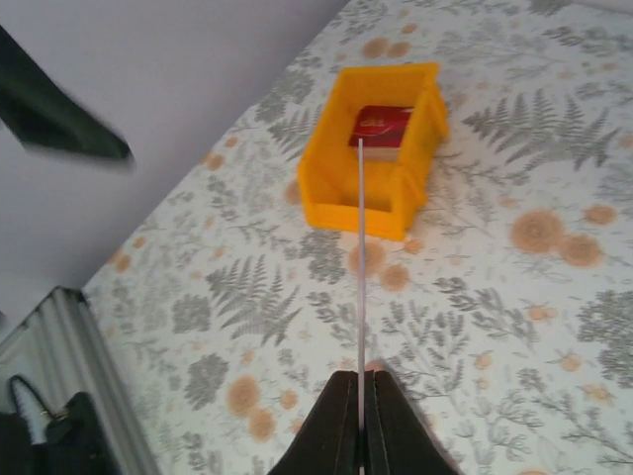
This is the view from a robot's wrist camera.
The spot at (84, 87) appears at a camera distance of 58 centimeters.
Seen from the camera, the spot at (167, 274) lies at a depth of 60 centimeters.
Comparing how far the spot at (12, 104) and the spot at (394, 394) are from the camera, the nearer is the spot at (394, 394).
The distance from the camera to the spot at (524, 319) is 35 centimeters.
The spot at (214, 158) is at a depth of 66 centimeters.
